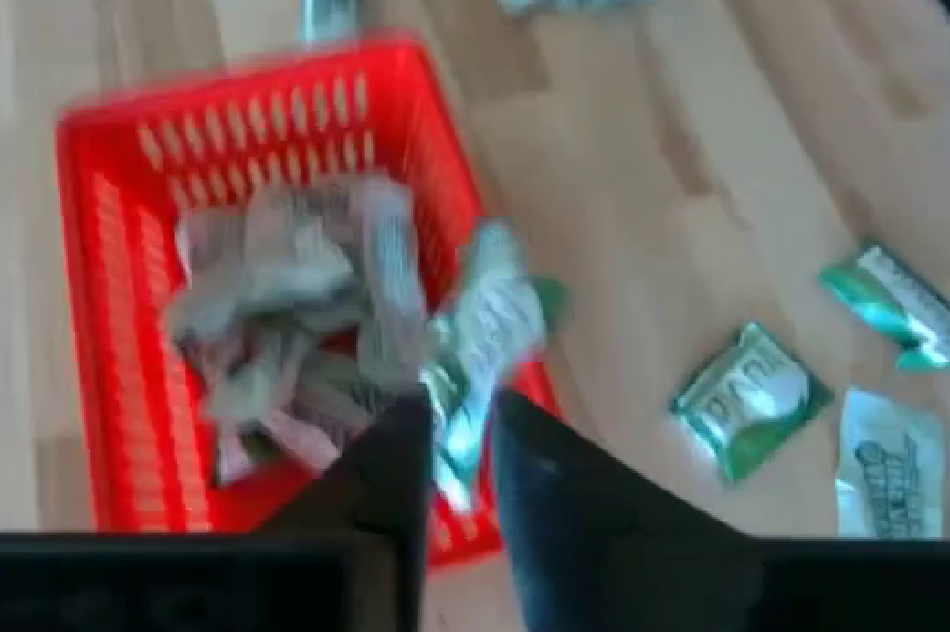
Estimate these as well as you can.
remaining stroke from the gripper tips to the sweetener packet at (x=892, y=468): 68 mm
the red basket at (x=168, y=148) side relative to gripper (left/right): left
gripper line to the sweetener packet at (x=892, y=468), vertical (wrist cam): down by 58 mm
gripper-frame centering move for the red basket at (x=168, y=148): left by 91 mm; up by 41 mm
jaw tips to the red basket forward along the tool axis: 103 mm
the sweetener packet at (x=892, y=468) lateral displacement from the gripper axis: right by 147 mm
